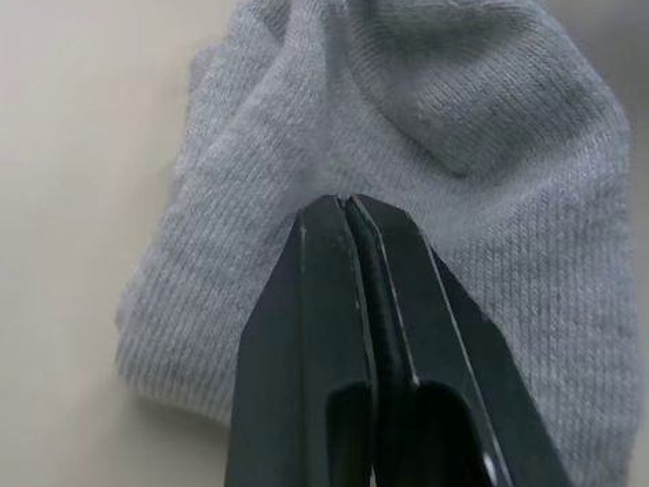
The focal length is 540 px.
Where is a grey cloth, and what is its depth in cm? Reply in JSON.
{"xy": [389, 65], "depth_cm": 12.1}
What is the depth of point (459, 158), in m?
0.11
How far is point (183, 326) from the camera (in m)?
0.08
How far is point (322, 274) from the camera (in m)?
0.07
